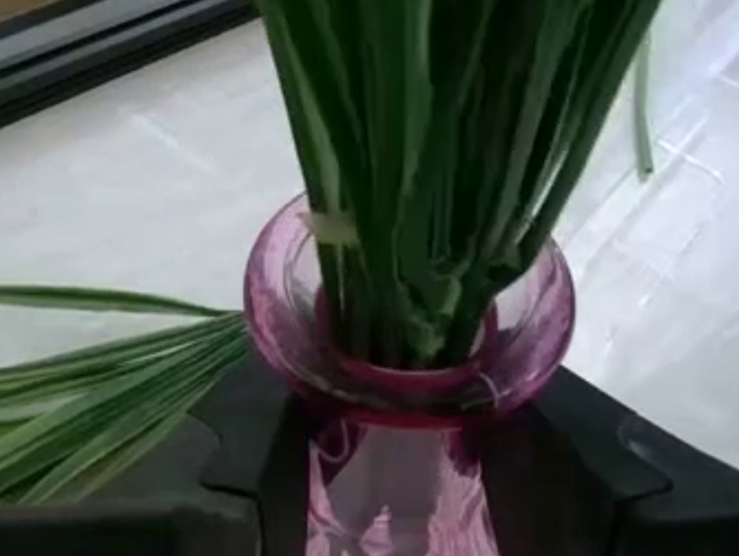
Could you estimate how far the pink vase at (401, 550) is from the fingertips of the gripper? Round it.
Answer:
3 centimetres
